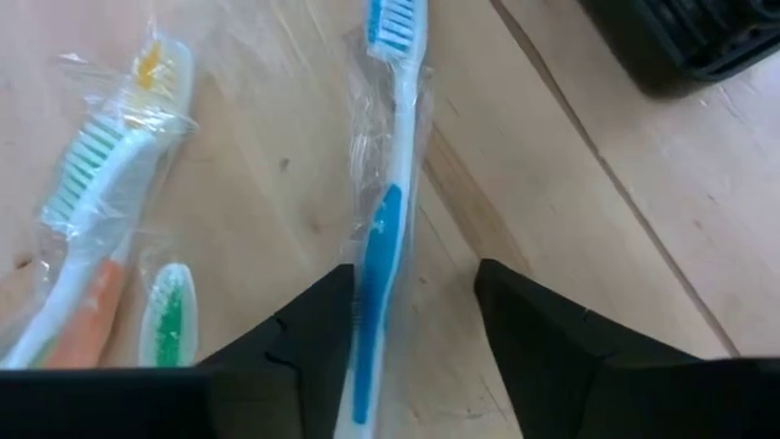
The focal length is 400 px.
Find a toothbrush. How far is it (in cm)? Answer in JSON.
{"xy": [93, 207], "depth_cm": 10.1}
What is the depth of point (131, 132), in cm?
10.0
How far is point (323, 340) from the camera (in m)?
0.072
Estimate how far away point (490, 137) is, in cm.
10.1
